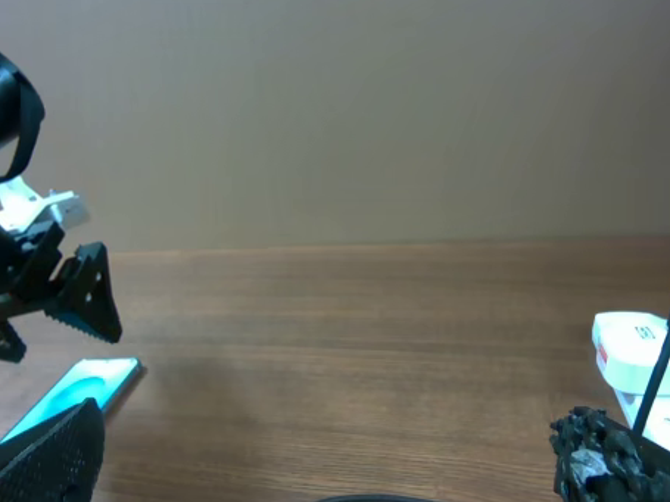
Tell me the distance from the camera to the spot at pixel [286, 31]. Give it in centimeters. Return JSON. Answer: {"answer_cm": 54.7}
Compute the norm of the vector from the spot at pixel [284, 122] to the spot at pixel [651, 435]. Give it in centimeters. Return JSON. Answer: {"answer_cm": 48.3}
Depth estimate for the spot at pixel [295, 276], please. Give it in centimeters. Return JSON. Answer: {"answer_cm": 57.7}
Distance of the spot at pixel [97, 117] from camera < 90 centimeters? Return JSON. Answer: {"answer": true}
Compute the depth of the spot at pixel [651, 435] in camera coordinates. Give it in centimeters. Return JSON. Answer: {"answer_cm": 28.1}
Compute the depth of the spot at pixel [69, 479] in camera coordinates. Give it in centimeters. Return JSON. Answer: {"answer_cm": 8.2}
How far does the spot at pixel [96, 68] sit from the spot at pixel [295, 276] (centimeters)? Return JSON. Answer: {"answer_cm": 37.0}
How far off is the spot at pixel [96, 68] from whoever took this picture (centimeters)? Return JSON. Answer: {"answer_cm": 60.8}
